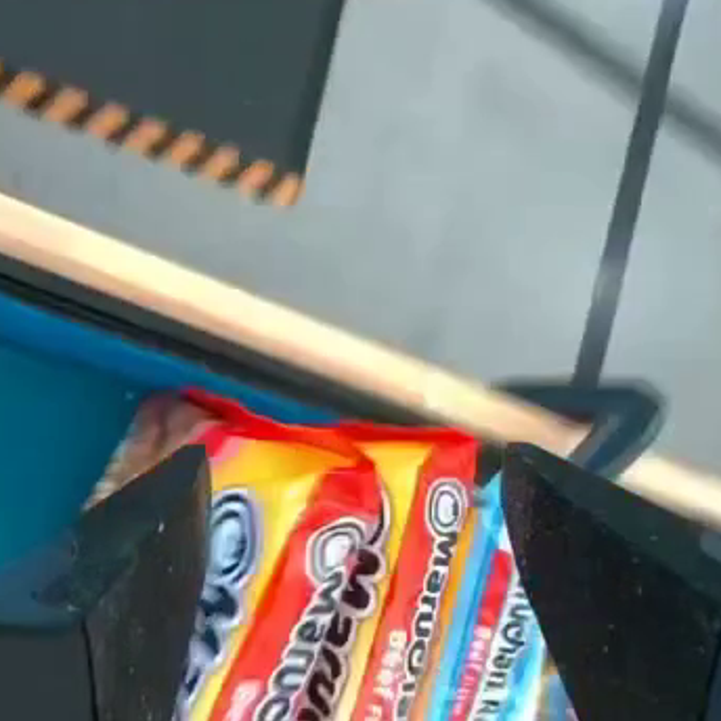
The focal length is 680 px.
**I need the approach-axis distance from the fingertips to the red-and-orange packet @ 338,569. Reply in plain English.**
Along where the gripper points, the separation between its tips and the red-and-orange packet @ 338,569 is 47 millimeters.

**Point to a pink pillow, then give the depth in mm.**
I can't tell, because I don't see any pink pillow.

